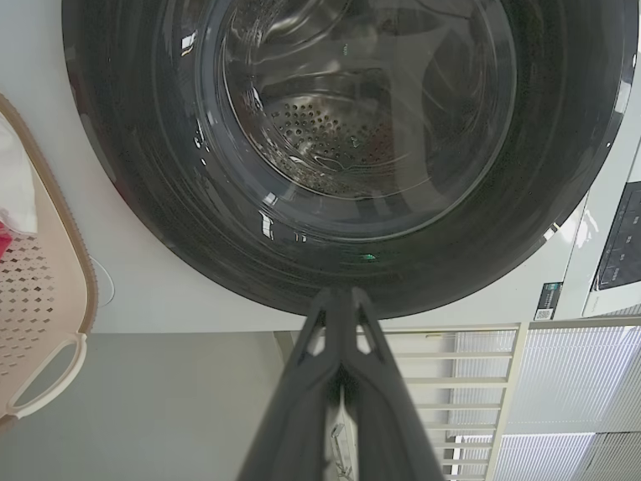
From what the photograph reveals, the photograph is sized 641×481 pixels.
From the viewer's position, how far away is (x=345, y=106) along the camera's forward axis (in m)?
0.450

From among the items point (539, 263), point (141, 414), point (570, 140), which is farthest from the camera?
point (141, 414)

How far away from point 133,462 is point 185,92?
72.7 cm

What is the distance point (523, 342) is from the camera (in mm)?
1707

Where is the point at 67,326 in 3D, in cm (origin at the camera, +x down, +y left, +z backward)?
(10.4, 30.3, -50.6)

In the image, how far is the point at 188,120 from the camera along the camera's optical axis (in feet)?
1.428

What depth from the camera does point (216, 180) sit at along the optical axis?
46.3 cm

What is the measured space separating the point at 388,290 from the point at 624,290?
33.4 cm

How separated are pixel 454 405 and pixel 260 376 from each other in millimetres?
1098

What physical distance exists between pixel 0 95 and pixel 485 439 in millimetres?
2541

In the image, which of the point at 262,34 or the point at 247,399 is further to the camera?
the point at 247,399

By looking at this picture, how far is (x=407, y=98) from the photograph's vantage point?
0.428m

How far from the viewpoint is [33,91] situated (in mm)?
436

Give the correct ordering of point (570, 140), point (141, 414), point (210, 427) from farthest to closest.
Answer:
point (210, 427) > point (141, 414) > point (570, 140)

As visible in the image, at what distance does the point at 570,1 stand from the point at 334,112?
23.9cm

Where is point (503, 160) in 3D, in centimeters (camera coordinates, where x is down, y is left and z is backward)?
(-8.2, -19.0, -40.9)

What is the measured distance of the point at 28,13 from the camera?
0.395m

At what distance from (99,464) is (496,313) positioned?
2.319 feet

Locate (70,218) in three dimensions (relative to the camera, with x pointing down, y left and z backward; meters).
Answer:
(-0.025, 0.290, -0.498)

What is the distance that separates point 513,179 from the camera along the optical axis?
1.345 feet

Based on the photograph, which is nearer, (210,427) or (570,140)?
(570,140)

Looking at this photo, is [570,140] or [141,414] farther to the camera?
[141,414]

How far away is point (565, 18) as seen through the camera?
0.325m
